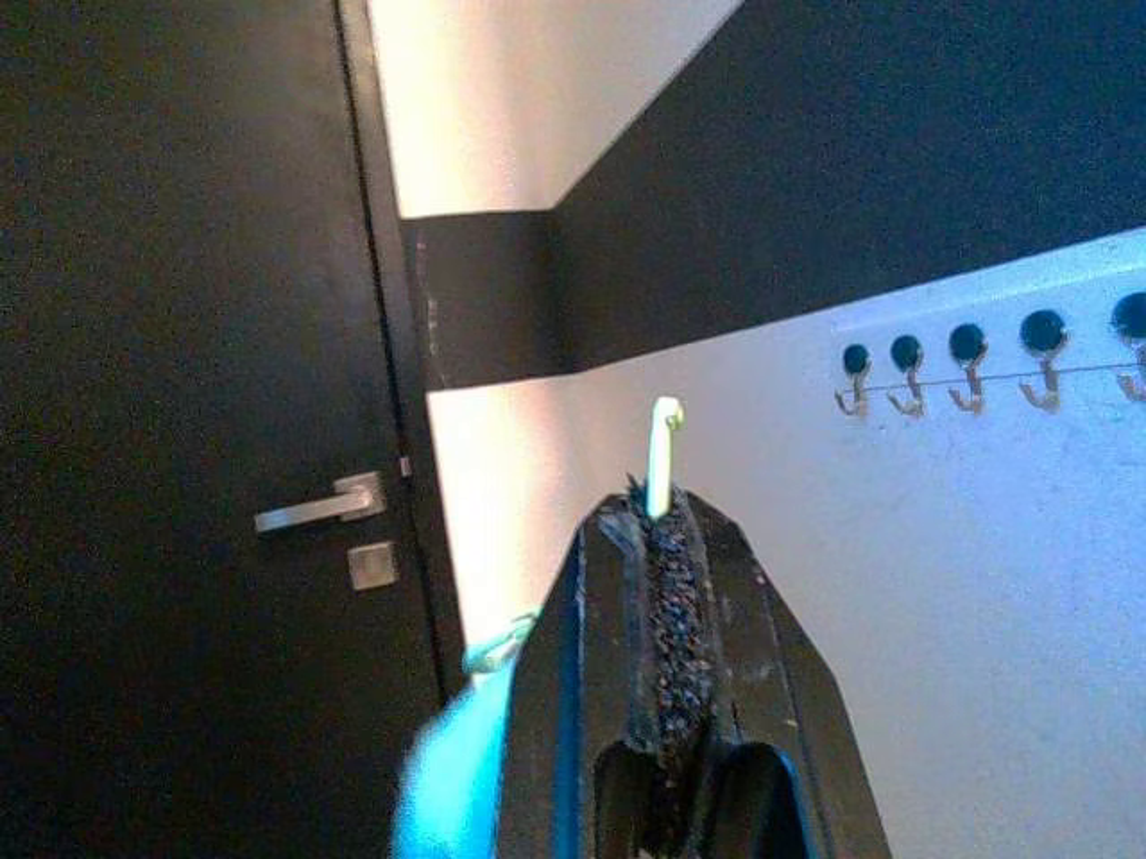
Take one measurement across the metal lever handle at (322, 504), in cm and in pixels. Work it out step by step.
Real span ≈ 16.2 cm
Edge pixels: (255, 519), (381, 491)
Span in pixels = sqrt((381 - 255)^2 + (519 - 491)^2) = 129 px
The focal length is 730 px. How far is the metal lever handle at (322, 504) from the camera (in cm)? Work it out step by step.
Distance = focal length * real span / span in pixels = 730 * 16.2 / 129 = 91.7 cm
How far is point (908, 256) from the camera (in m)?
0.413
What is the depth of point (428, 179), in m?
1.004
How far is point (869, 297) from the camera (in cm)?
44.8
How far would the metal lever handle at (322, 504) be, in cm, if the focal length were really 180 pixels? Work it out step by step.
Distance = focal length * real span / span in pixels = 180 * 16.2 / 129 = 22.6 cm
